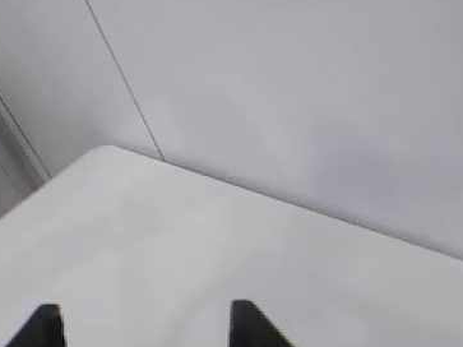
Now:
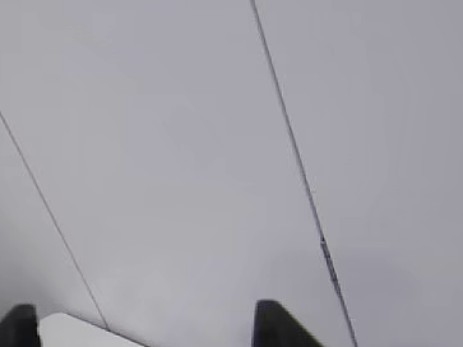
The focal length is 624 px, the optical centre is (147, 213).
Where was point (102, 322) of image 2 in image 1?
[157, 152]
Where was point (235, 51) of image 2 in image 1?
out of view
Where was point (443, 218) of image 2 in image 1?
out of view
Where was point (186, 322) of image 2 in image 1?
[262, 131]
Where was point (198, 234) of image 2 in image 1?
out of view
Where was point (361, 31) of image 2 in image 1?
out of view
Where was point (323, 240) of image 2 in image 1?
out of view
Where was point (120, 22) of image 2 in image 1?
out of view
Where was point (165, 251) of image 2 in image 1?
[236, 25]
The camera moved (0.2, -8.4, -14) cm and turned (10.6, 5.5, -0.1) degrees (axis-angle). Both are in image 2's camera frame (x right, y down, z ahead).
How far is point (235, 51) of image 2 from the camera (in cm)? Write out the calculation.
Same point in image 1: out of view, so can't triangulate
Estimated depth ≈ 39.2 cm
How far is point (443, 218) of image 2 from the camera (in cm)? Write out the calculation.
Same point in image 1: out of view, so can't triangulate
Estimated depth ≈ 35.2 cm
